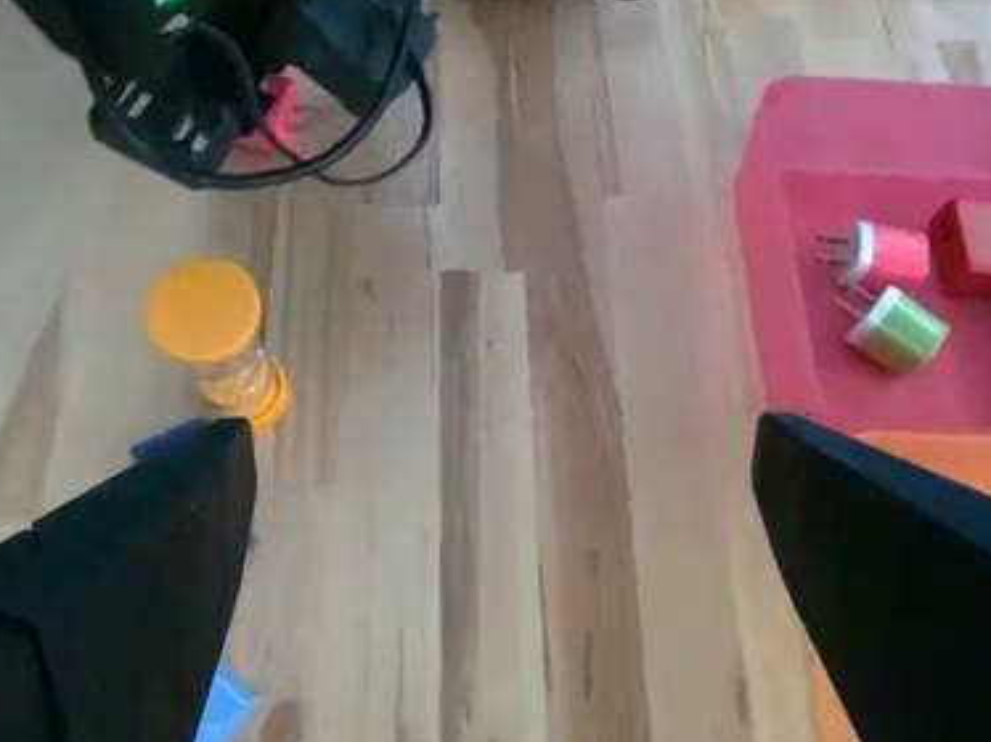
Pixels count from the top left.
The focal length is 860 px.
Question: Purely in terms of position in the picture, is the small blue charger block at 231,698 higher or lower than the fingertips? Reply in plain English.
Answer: The small blue charger block at 231,698 is lower in the picture.

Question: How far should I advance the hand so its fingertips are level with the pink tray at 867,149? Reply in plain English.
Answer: Still 37.4 cm.

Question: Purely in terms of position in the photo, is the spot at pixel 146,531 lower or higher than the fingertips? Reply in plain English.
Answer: The spot at pixel 146,531 is lower in the photo.

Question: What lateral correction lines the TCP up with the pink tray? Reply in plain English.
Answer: Best guess: 22.5 cm right.

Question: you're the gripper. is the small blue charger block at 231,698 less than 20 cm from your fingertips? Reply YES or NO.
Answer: NO

